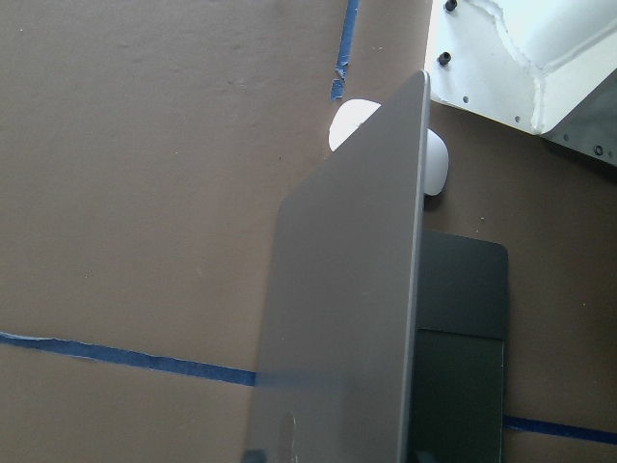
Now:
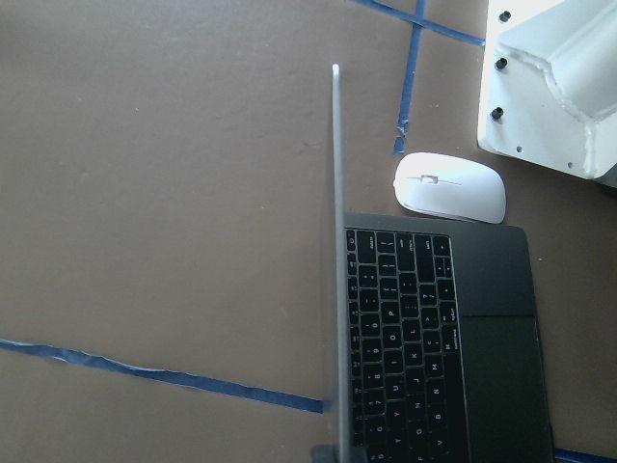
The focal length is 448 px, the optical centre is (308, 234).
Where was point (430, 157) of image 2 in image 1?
[370, 104]
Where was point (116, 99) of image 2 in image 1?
out of view
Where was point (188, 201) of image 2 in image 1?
[85, 141]
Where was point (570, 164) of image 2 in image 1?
[517, 118]
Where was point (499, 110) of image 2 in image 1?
[447, 55]
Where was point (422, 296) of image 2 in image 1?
moved
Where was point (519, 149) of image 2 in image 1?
[465, 99]
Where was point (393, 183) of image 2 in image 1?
[328, 131]
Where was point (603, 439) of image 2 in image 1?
[539, 405]
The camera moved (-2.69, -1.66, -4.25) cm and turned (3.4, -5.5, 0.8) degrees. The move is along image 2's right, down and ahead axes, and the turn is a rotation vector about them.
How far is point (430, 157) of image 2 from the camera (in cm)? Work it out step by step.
In image 1: (370, 104)
Lens distortion: small
With the camera's turn undone = (370, 104) rotated by (-3.4, 5.5, -0.8) degrees = (412, 129)
Shift in y = 129 − 157 = -28 px
Pixels from centre = 129 − 234 = -105 px
Depth = (focal length × move down − pixels from centre × move ahead) ÷ shift = (448 × (-1.66) − (-105) × (-4.25)) ÷ (-28) = (-743.68 − 446.25) ÷ (-28) = -1189.93 ÷ (-28) = 42.5 cm
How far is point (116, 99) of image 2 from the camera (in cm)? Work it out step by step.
In image 1: out of view, so can't triangulate
Depth by eye ≈ 38.7 cm
